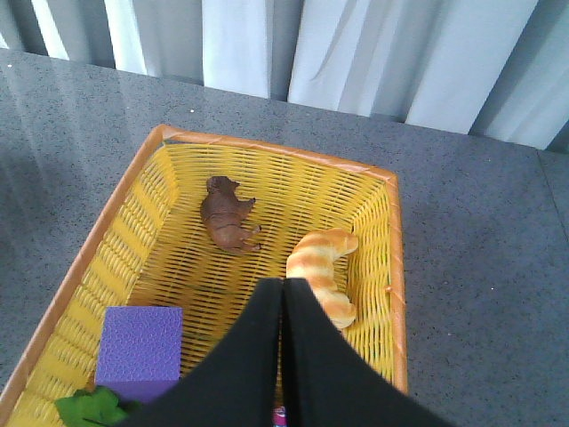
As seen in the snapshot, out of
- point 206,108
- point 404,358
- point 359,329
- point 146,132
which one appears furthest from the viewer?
point 206,108

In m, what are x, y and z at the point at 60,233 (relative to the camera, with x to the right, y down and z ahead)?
(-0.241, 0.033, 0.479)

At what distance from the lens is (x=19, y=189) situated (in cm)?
51.1

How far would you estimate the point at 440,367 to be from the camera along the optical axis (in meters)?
0.435

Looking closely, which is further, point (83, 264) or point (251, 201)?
point (251, 201)

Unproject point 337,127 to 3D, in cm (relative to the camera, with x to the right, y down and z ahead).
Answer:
(8.3, -11.2, 64.7)

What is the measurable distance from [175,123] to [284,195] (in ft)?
0.667

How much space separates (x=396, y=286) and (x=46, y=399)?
0.988 ft

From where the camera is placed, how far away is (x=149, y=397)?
34.3cm

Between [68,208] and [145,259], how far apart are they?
0.410 feet

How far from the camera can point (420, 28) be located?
571mm

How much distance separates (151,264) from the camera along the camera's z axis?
452 millimetres

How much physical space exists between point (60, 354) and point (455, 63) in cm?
55.1

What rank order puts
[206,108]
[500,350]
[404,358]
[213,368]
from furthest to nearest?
[206,108] > [500,350] > [404,358] > [213,368]

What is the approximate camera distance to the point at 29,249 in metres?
0.462

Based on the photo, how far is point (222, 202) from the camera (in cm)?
47.8

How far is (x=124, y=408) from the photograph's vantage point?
0.335m

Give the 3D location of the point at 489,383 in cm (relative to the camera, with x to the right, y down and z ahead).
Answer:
(20.3, 17.6, 43.2)

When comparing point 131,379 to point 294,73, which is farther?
point 294,73

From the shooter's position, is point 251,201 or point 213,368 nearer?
point 213,368

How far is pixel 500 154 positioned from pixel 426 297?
0.966 ft

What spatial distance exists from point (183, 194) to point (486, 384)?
0.376 meters

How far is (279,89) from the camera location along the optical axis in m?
0.669
